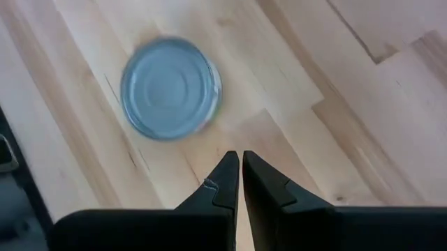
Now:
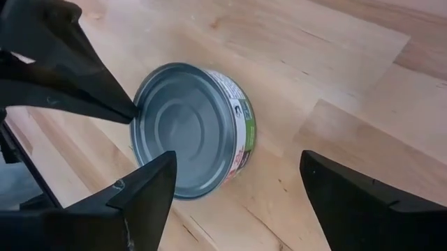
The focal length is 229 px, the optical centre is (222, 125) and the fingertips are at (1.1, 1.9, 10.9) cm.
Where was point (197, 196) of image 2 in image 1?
[154, 137]
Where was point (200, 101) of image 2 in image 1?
[192, 74]
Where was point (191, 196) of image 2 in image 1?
[149, 135]
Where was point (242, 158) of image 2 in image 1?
[202, 127]
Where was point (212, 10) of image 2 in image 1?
[225, 11]
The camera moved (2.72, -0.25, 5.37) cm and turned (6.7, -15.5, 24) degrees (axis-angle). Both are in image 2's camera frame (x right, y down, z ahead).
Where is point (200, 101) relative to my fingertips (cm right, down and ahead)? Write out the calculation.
In image 1: (192, 74)
Lens distortion: small
Corrected for the turn = (192, 74) rotated by (-6.7, 15.5, -24) degrees = (240, 105)
Disparity in x = 240 - 200 = 40 px
Pixels from centre = 240 - 222 = 18 px
Depth = (focal length · move right - pixels from centre · move ahead) / disparity = (229 · 2.72 - 18 · 5.37) / 40 = (622.88 - 96.66) / 40 = 526.22 / 40 = 13.2 cm
Right of the camera = (x - centre x) · depth / focal length = (200 - 222) · 13.2 / 229 = -1.3 cm
Down from the camera = (y - centre y) · depth / focal length = (101 - 125) · 13.2 / 229 = -1.4 cm
Offset = (right, down, depth) - fingertips = (-1.3, -1.4, 13.2) - (1.1, 1.9, 10.9) = (-2.4, -3.3, 2.3) cm
Between the fingers? no
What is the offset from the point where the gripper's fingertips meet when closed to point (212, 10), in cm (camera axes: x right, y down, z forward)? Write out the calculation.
In image 1: (225, 11)
Lens distortion: small
Corrected for the turn = (225, 11) rotated by (-6.7, 15.5, -24) degrees = (245, 37)
Disparity in x = 245 - 212 = 33 px
Pixels from centre = 245 - 222 = 23 px
Depth = (focal length · move right - pixels from centre · move ahead) / disparity = (229 · 2.72 - 23 · 5.37) / 33 = (622.88 - 123.51) / 33 = 499.37 / 33 = 15.1 cm
Right of the camera = (x - centre x) · depth / focal length = (212 - 222) · 15.1 / 229 = -0.7 cm
Down from the camera = (y - centre y) · depth / focal length = (10 - 125) · 15.1 / 229 = -7.6 cm
Offset = (right, down, depth) - fingertips = (-0.7, -7.6, 15.1) - (1.1, 1.9, 10.9) = (-1.8, -9.5, 4.2) cm
Between the fingers? no
